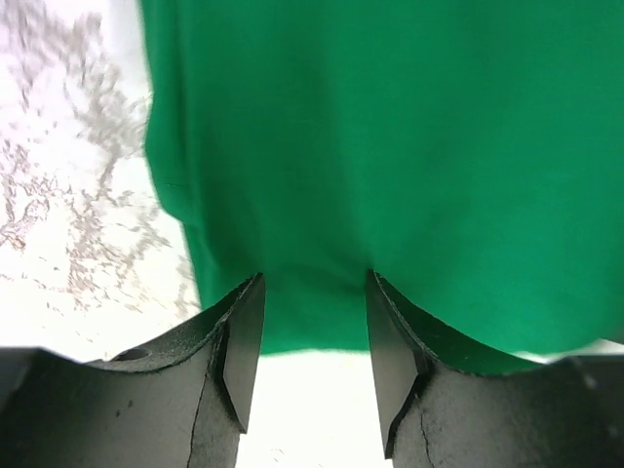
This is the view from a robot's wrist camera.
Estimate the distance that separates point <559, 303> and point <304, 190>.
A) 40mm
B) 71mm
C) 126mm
C
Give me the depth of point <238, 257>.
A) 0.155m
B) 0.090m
A
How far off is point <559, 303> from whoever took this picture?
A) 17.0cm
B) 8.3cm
A
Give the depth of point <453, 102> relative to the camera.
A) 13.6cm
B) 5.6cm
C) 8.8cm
A
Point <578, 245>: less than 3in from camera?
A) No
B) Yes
A
